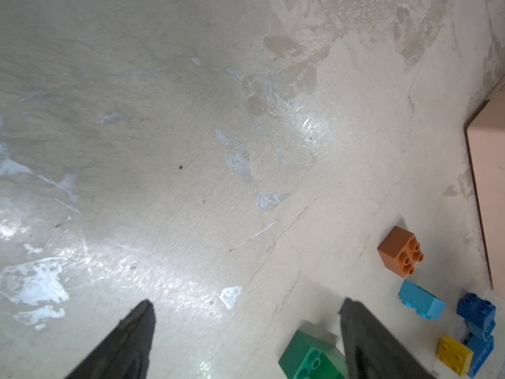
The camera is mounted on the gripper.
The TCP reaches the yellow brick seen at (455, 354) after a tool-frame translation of 27.3 cm to the right, 27.0 cm down and 13.4 cm forward.
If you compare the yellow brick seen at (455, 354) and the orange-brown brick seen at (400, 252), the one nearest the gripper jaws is the orange-brown brick.
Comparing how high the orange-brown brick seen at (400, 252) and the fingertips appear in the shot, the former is higher.
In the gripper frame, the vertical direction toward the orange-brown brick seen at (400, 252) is down.
